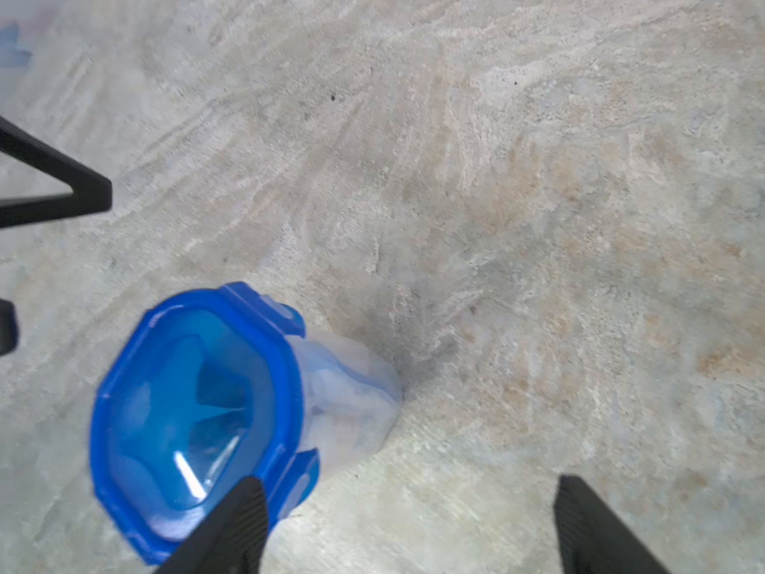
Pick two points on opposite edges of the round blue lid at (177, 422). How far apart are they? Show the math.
True size ≈ 8.4 cm
Opposite edges: (92, 473), (292, 354)
Apparent size = √((292 - 92)² + (473 - 354)²) = 233 px
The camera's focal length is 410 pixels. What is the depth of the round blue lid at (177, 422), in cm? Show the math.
Depth = focal length × true size / apparent size = 410 × 8.4 / 233 = 14.8 cm
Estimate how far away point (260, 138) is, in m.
0.356
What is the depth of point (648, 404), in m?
0.237
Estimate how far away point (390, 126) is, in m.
0.327
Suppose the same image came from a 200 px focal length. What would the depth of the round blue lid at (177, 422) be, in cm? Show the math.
Depth = focal length × true size / apparent size = 200 × 8.4 / 233 = 7.2 cm
